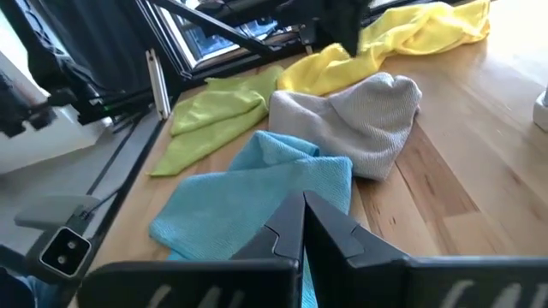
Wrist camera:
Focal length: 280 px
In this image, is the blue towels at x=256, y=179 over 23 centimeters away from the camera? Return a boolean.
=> true
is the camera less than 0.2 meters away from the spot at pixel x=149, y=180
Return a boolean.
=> false
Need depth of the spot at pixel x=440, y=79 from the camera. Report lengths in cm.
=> It's about 37.9 centimeters away.
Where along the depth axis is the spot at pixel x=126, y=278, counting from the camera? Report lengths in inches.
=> Somewhere near 1.4 inches.
